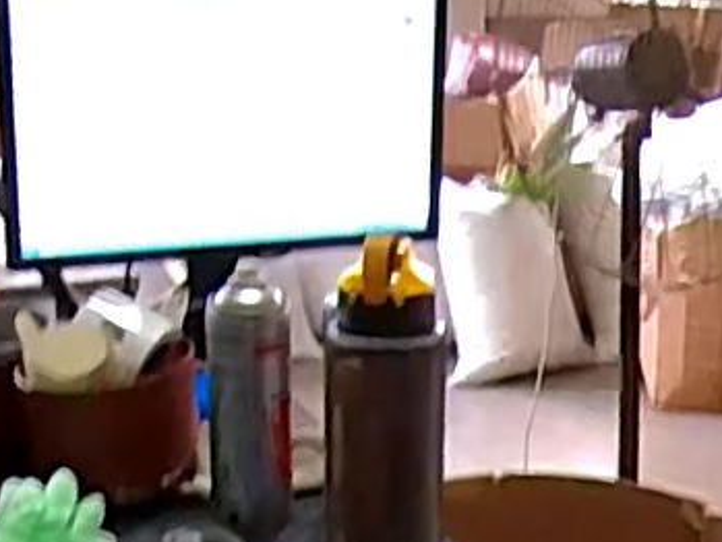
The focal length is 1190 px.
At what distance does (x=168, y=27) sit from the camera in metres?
1.050

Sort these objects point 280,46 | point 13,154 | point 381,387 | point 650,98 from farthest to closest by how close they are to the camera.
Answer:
point 650,98 → point 280,46 → point 13,154 → point 381,387

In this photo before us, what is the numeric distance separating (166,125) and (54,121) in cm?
11.3

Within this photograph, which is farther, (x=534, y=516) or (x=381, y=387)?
(x=534, y=516)

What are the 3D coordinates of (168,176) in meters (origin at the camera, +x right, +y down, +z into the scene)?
(-0.183, -0.089, 1.123)

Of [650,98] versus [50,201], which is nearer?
[50,201]

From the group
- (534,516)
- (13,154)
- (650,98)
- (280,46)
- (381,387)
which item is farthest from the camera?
(650,98)

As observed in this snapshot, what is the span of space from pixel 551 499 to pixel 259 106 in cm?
68.8

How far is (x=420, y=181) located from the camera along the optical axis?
3.881 ft

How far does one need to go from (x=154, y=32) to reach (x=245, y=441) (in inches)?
15.14

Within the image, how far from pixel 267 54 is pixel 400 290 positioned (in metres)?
0.456

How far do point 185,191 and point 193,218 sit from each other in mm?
31

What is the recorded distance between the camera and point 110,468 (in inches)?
36.40

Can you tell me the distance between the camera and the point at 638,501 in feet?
5.011

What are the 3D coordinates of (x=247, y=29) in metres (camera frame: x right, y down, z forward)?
(-0.105, -0.223, 1.091)

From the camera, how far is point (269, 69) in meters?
1.116

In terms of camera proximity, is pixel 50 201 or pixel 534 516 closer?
pixel 50 201

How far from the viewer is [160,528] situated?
91.2 centimetres

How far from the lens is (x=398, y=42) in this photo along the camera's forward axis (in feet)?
3.703

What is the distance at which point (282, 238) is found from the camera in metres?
1.197

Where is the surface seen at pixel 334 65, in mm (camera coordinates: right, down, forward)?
(-26, -196, 1130)

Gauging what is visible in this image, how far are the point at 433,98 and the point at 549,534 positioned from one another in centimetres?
64.3

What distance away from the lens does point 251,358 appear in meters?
0.873
